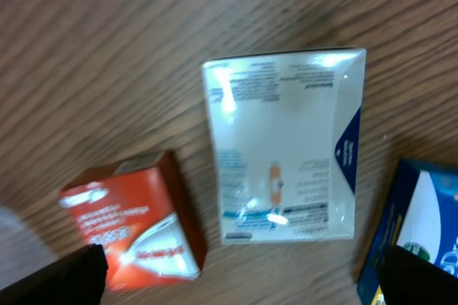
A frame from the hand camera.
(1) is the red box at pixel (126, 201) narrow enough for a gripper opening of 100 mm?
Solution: yes
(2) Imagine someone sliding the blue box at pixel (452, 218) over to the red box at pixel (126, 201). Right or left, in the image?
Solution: left
